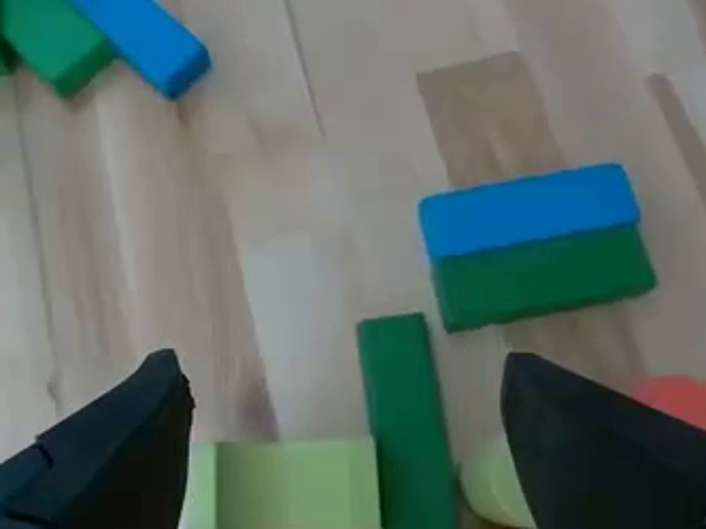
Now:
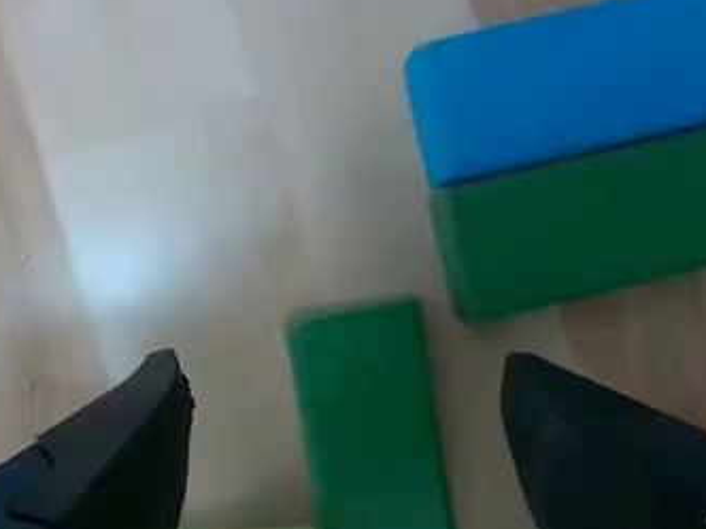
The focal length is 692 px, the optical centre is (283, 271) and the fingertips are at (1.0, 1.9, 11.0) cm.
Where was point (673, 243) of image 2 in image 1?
[550, 288]
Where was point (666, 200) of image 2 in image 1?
[546, 269]
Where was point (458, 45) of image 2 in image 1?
[445, 197]
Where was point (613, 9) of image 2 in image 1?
[518, 184]
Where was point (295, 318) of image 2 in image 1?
[361, 322]
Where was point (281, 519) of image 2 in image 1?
[355, 431]
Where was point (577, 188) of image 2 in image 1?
[502, 262]
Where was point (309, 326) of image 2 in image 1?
[368, 325]
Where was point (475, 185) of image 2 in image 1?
[454, 261]
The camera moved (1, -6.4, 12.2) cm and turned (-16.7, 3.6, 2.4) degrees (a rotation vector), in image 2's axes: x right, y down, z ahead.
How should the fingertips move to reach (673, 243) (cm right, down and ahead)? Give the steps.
Match in image 1: (550, 288)
Lens distortion: small
Without the rotation = (550, 288) rotated by (16.7, -3.6, -2.4) degrees = (506, 73)
Parallax in y = 73 − 243 = -170 px
Pixels from centre = 73 − 271 = -198 px
Depth = (focal length × move down − pixels from centre × move ahead) / parallax = (692 × (-6.4) − (-198) × 12.2) / (-170) = (-4428.8 − (-2415.6)) / (-170) = -2013.2 / (-170) = 11.8 cm
Right of the camera = (x − centre x) × depth / focal length = (673 − 283) × 11.8 / 692 = 6.7 cm
Down from the camera = (y − centre y) × depth / focal length = (243 − 271) × 11.8 / 692 = -0.5 cm
Offset = (right, down, depth) − fingertips = (6.7, -0.5, 11.8) − (1.0, 1.9, 11.0) = (5.7, -2.4, 0.8) cm
Between the fingers? no
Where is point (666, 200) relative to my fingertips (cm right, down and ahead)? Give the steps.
Match in image 1: (546, 269)
Lens distortion: small
Without the rotation = (546, 269) rotated by (16.7, -3.6, -2.4) degrees = (503, 53)
Parallax in x = 503 − 666 = -163 px
Pixels from centre = 503 − 283 = 220 px
Depth = (focal length × move right − pixels from centre × move ahead) / parallax = (692 × 1 − 220 × 12.2) / (-163) = (692 − 2684) / (-163) = -1992 / (-163) = 12.2 cm
Right of the camera = (x − centre x) × depth / focal length = (666 − 283) × 12.2 / 692 = 6.8 cm
Down from the camera = (y − centre y) × depth / focal length = (200 − 271) × 12.2 / 692 = -1.3 cm
Offset = (right, down, depth) − fingertips = (6.8, -1.3, 12.2) − (1.0, 1.9, 11.0) = (5.8, -3.2, 1.2) cm
Between the fingers? no
